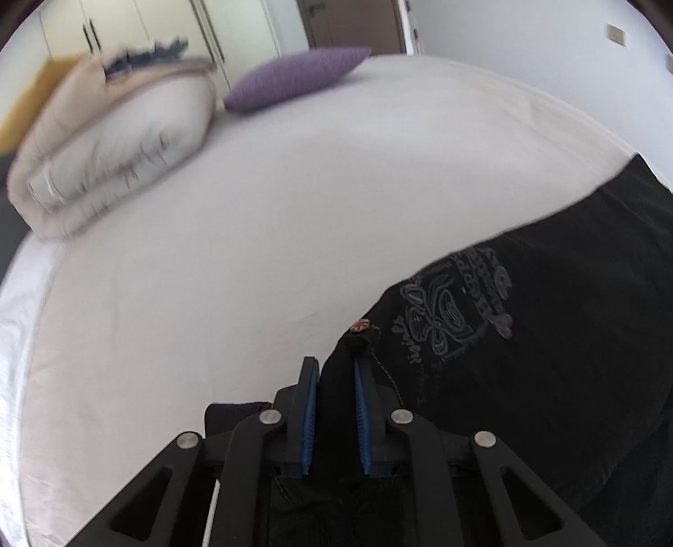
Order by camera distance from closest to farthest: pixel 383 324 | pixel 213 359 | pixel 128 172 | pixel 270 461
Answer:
1. pixel 270 461
2. pixel 383 324
3. pixel 213 359
4. pixel 128 172

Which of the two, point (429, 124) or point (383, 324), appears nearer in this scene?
point (383, 324)

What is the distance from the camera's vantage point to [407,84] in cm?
58.4

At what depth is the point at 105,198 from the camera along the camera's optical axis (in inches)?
18.66

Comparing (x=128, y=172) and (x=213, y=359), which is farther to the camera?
(x=128, y=172)

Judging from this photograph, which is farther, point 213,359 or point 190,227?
point 190,227

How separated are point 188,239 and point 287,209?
0.142 metres

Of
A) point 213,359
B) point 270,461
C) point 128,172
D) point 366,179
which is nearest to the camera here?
point 270,461

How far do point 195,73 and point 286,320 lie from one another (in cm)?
81.4

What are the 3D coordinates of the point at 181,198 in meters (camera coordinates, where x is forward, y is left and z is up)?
(0.406, 0.261, 0.131)

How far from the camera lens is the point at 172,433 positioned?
17.9 centimetres

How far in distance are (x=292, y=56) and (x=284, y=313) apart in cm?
73.8

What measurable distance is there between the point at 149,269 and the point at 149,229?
0.352 feet

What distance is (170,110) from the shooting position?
0.437m

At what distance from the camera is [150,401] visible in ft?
0.655

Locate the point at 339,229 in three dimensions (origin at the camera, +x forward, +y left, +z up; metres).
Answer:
(0.282, -0.003, 0.045)

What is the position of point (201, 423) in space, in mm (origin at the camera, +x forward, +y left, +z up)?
(183, 111, -121)

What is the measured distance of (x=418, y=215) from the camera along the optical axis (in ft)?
0.897

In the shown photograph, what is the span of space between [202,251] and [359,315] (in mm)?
208

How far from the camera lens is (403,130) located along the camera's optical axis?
0.400 metres

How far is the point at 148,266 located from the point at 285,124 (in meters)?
0.382

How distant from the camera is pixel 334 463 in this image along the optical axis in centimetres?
9.5

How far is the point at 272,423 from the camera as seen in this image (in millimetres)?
72
